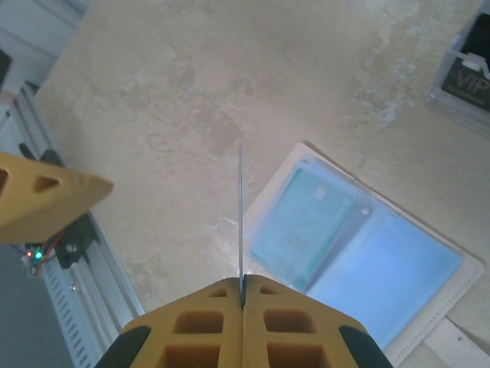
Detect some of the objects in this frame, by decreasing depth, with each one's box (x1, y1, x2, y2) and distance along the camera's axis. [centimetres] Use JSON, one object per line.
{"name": "clear plastic box", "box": [426, 0, 490, 138], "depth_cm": 20.8}
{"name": "black VIP card", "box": [441, 14, 490, 112], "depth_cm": 20.0}
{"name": "white card holder", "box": [243, 143, 484, 366], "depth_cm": 19.5}

